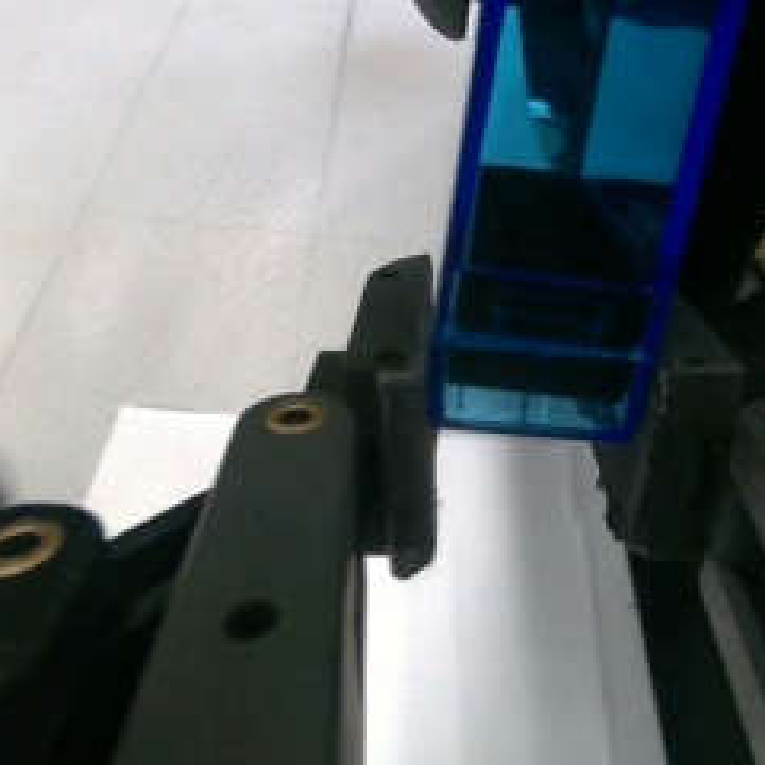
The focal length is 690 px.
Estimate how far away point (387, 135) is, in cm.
34.0
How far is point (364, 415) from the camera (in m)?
0.085
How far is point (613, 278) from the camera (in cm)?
9.1
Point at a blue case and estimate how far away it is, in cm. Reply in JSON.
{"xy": [600, 74], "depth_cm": 8.2}
